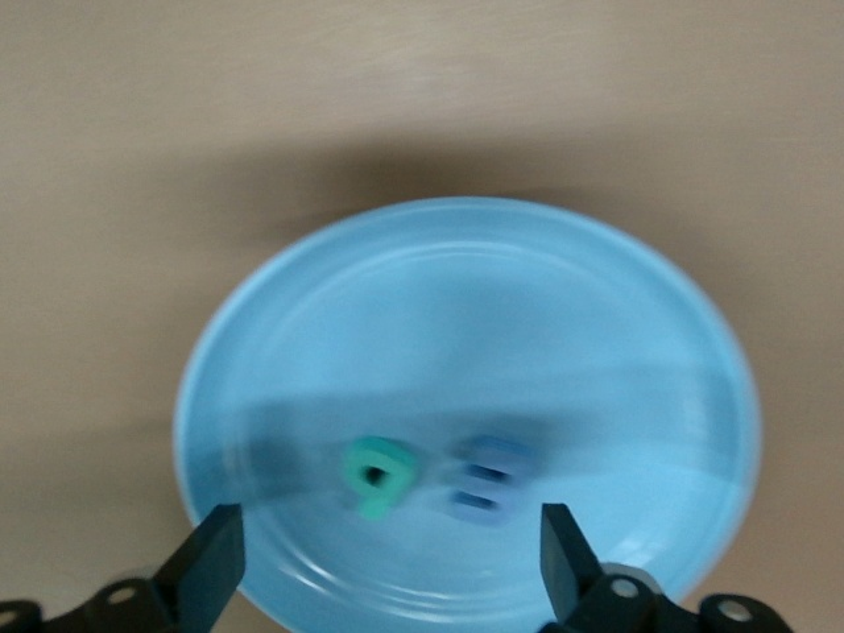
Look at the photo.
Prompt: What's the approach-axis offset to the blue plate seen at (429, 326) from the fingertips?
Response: 17 millimetres

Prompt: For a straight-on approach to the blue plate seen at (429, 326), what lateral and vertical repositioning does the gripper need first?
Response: 11 millimetres right, 60 millimetres up

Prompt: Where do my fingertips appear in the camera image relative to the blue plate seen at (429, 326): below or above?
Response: below

